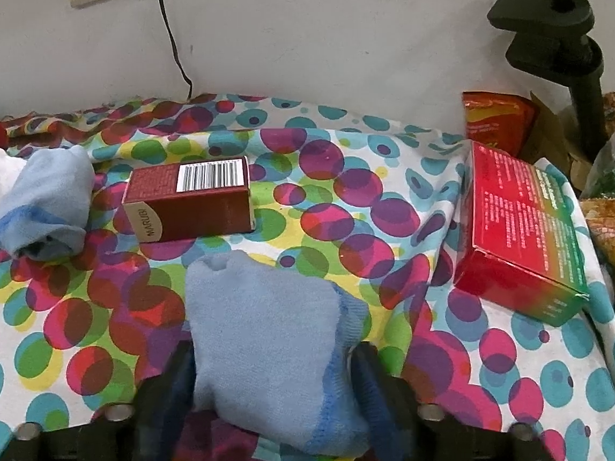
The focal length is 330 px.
**Question:** Measure the width of the blue sock near [270, 340] from the image.
[1] 0.087m
[2] 0.050m
**Answer:** 2

**Question:** Can you tell how far the blue sock near [270, 340] is from the camera?
[1] 0.204m
[2] 0.099m
**Answer:** 2

